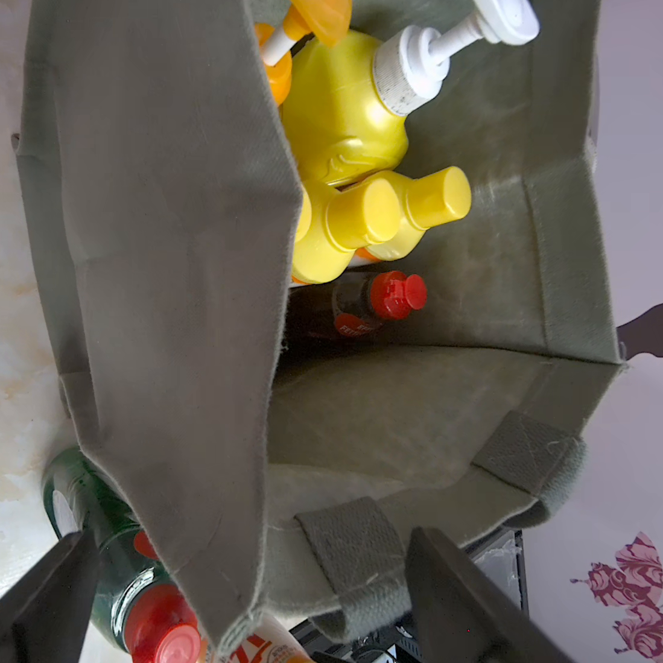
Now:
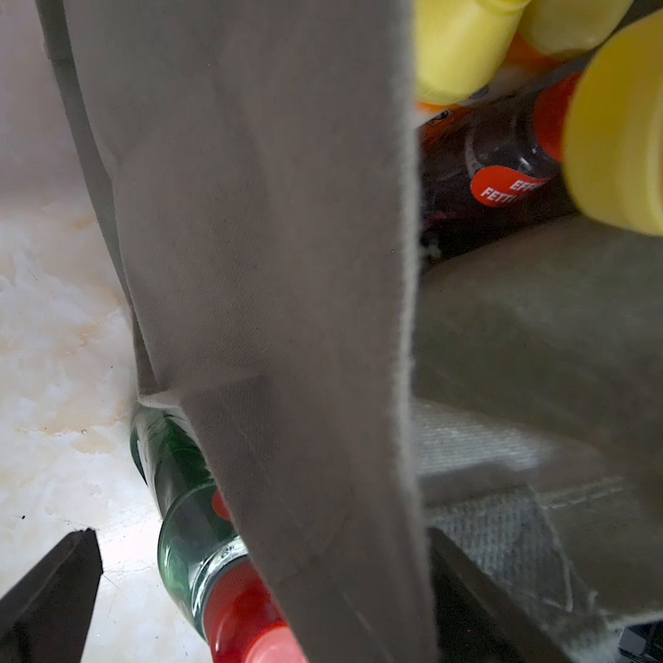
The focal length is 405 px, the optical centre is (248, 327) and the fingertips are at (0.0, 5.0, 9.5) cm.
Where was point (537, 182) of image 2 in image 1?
[372, 327]
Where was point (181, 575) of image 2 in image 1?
[107, 602]
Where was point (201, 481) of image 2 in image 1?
[124, 526]
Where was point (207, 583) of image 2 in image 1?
[128, 603]
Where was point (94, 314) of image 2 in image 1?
[22, 370]
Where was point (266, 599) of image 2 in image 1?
[172, 610]
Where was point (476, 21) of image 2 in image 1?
[331, 252]
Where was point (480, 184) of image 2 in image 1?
[339, 322]
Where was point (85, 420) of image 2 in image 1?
out of view
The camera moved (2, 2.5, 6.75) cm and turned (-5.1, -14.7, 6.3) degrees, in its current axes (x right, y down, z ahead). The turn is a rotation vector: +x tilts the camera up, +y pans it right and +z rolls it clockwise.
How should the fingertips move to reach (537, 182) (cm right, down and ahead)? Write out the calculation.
In image 1: (372, 327)
Lens distortion: small, but non-square pixels can throw off triangulation
Depth by eye ≈ 18.8 cm
Right of the camera ≈ 13.4 cm
Down from the camera ≈ -6.3 cm
From the fingertips = (right, down, depth) - fingertips = (13.4, -6.3, 18.8) - (0.0, 5.0, 9.5) = (13.4, -11.3, 9.3) cm
Between the fingers? no
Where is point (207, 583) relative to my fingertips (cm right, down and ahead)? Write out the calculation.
In image 1: (128, 603)
Lens distortion: small, but non-square pixels can throw off triangulation
Depth by eye ≈ 13.1 cm
Right of the camera ≈ -1.3 cm
Down from the camera ≈ 7.8 cm
From the fingertips = (right, down, depth) - fingertips = (-1.3, 7.8, 13.1) - (0.0, 5.0, 9.5) = (-1.3, 2.8, 3.6) cm
Between the fingers? no
